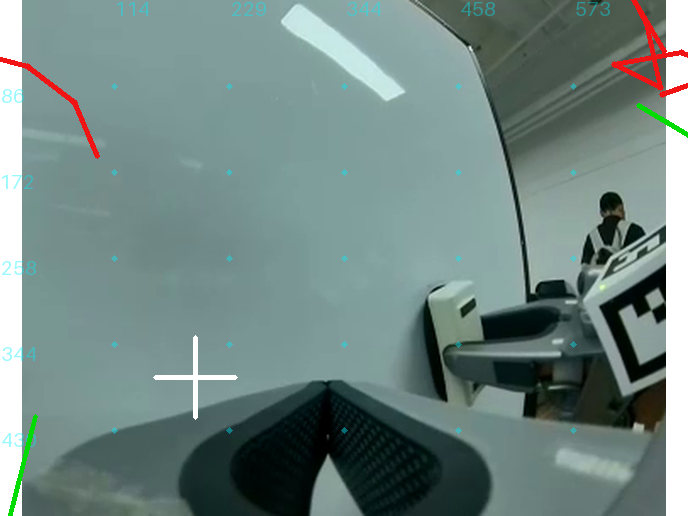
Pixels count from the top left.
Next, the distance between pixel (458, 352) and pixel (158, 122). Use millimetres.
The distance of pixel (458, 352) from pixel (158, 122) is about 271 mm.

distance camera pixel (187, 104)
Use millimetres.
The camera depth at pixel (187, 104) is 138 mm.

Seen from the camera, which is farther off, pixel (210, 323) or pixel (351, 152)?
Of pixel (210, 323) and pixel (351, 152), the camera is farther from pixel (351, 152).

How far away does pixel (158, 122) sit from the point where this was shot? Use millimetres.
Judging by eye, pixel (158, 122) is 126 mm from the camera.

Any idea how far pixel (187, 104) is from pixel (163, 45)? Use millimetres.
The actual distance between pixel (187, 104) and pixel (163, 45) is close to 63 mm.

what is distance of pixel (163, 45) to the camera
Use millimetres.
The distance between the lens and pixel (163, 45) is 128 mm.

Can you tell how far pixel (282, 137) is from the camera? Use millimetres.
The camera is separated from pixel (282, 137) by 175 mm.

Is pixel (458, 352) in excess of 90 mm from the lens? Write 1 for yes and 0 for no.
1

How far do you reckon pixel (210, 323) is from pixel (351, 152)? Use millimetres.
The estimated distance from pixel (351, 152) to pixel (210, 323) is 172 mm.

